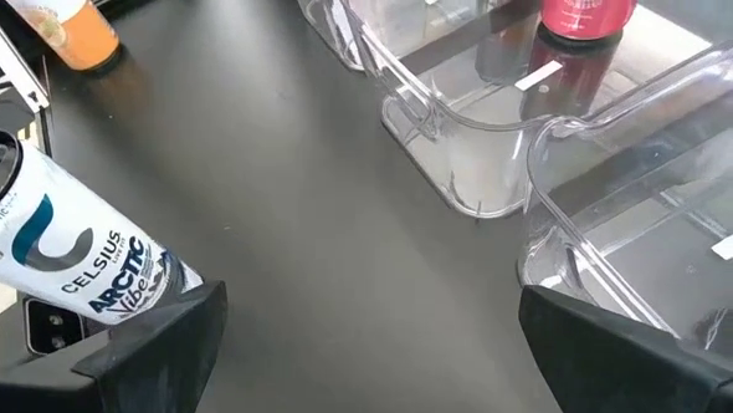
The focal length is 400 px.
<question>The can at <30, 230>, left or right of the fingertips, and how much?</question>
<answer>Around 13.5 cm left.</answer>
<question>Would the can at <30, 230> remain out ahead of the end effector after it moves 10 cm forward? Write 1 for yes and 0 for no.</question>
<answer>0</answer>
